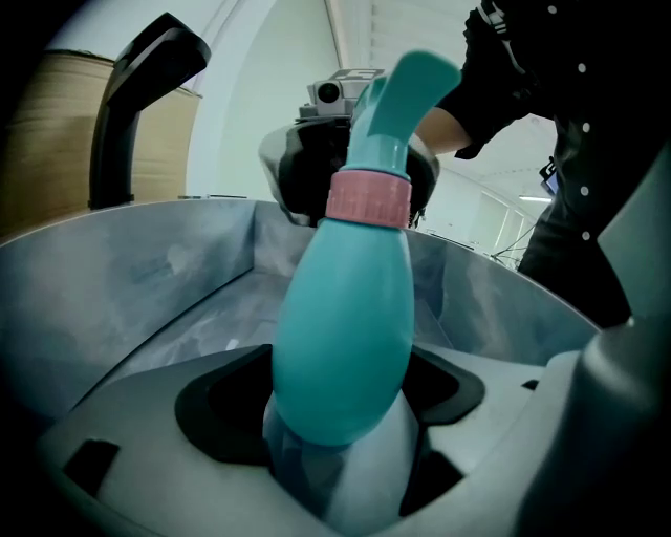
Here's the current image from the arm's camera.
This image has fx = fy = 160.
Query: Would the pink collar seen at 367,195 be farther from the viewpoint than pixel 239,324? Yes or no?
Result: No.
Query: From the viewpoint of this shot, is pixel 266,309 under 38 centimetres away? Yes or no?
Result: Yes.
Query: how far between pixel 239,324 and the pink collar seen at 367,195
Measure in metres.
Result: 0.195
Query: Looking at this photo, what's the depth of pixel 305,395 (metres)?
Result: 0.072
